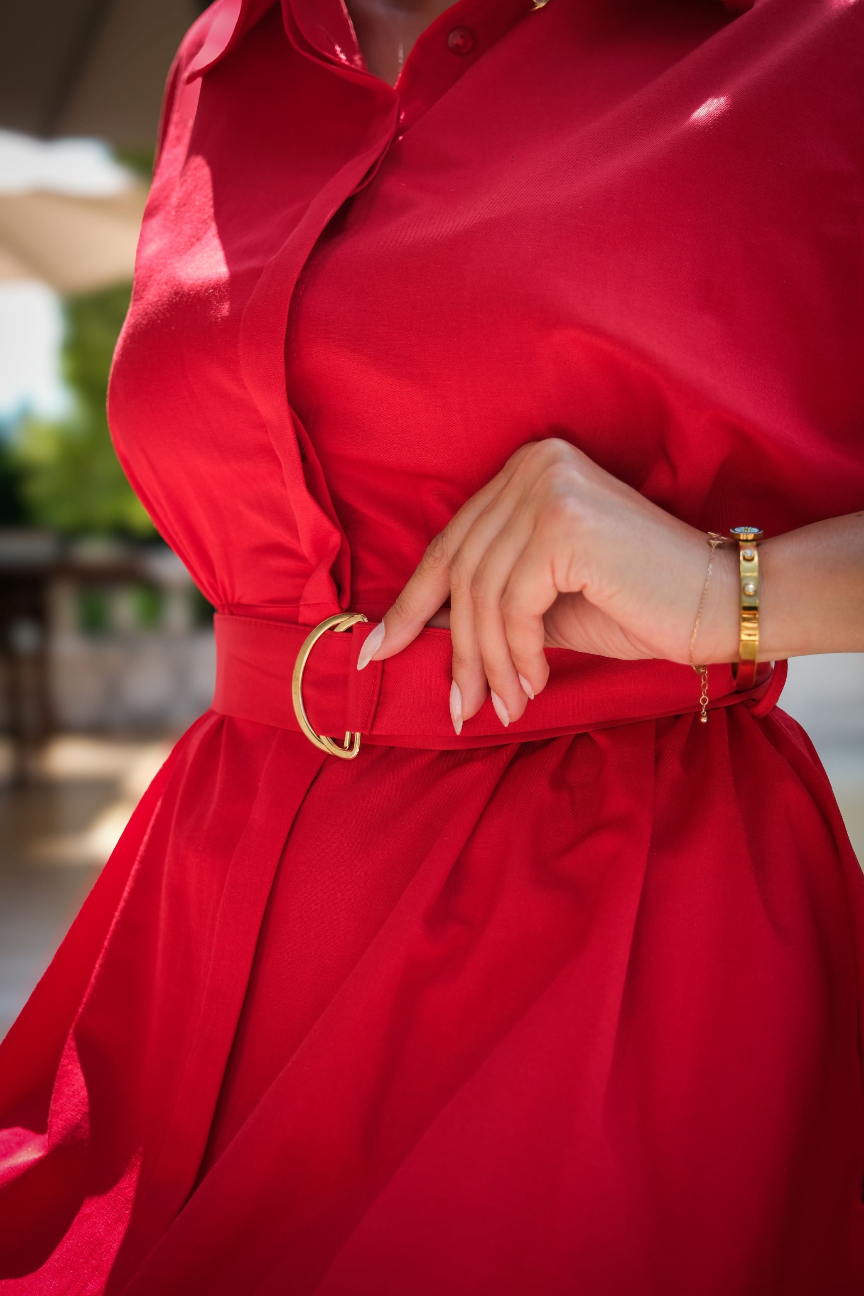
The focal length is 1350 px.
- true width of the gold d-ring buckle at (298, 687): 32 millimeters
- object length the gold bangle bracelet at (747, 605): 59 millimeters
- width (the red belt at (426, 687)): 45 millimeters
